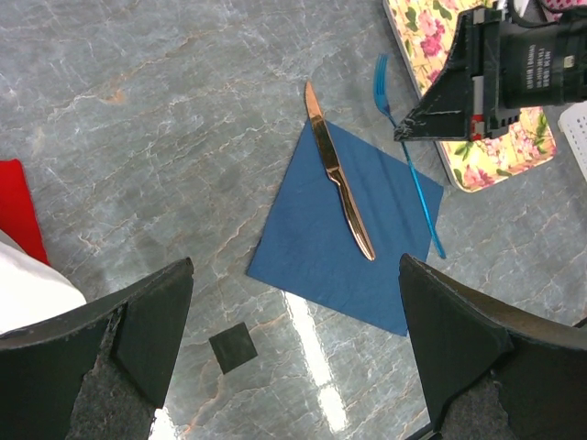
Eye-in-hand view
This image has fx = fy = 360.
Operator: Okay, how far behind the spot at 561,394 does the spot at 464,421 sit?
Robot: 33 millimetres
Operator: Estimate the real-world distance between the spot at 561,394 and the spot at 464,421.
Robot: 41 millimetres
Operator: Determine whether the spot at 94,214 is positioned farther from the camera than the spot at 410,222. Return a boolean.
Robot: false
Operator: At what distance from the camera does the spot at 131,279 appear?
Robot: 325 millimetres
